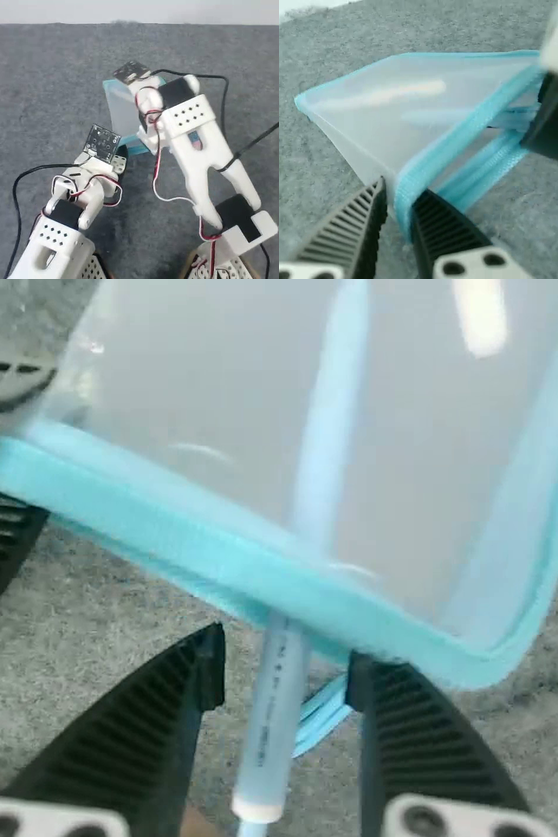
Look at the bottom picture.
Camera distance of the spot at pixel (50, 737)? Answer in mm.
261
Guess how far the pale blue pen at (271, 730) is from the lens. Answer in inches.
5.2
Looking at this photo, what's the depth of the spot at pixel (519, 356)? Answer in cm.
20.2
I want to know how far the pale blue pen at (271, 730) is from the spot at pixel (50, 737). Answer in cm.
17.5
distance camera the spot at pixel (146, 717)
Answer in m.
0.098
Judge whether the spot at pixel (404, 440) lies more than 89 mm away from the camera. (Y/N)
Y.
